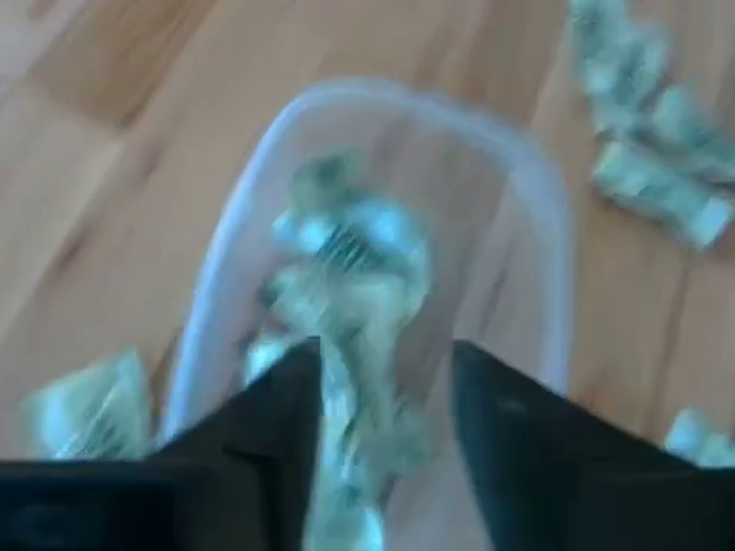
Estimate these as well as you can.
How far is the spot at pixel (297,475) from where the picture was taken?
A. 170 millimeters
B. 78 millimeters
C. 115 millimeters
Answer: B. 78 millimeters
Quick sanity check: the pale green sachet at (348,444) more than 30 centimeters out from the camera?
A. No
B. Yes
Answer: A. No
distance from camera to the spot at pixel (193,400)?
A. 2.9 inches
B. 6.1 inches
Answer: B. 6.1 inches
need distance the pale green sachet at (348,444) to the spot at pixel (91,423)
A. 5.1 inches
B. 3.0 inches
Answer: B. 3.0 inches
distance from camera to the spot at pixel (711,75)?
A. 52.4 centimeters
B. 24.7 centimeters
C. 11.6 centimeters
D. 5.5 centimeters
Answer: B. 24.7 centimeters
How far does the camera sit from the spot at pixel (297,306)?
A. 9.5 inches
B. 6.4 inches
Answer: B. 6.4 inches
